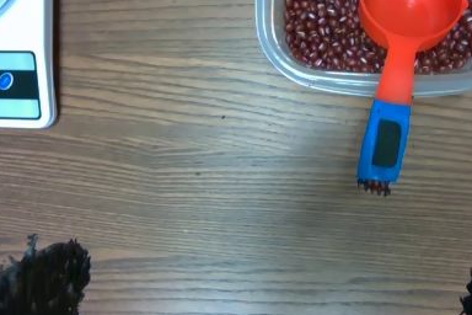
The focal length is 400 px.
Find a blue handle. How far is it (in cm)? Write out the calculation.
Pixel: (382, 149)
Edge pixels: (378, 180), (391, 103)
Apparent size = sqrt((391 - 378)**2 + (180 - 103)**2) = 78 px
True size ~ 4.3 cm
Distance from the camera = focal length * true size / apparent size = 400 * 4.3 / 78 = 22.1 cm
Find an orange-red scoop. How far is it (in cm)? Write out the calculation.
Pixel: (413, 3)
Edge pixels: (360, 1), (434, 44)
Apparent size = sqrt((434 - 360)**2 + (44 - 1)**2) = 86 px
True size ~ 5.6 cm
Distance from the camera = focal length * true size / apparent size = 400 * 5.6 / 86 = 26.0 cm
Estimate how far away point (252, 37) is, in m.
0.317
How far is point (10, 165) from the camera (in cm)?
34.3
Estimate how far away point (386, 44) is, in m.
0.245
